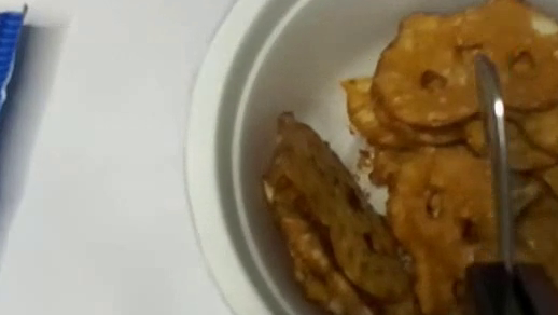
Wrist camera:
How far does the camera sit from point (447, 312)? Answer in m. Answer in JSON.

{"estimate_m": 0.205}

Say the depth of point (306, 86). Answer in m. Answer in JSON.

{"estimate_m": 0.235}

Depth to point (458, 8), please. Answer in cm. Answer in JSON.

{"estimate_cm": 23.1}

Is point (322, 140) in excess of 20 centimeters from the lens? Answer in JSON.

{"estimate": true}

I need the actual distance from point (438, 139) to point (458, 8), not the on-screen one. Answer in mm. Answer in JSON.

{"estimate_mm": 40}

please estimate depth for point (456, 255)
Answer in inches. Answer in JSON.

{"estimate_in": 8.2}

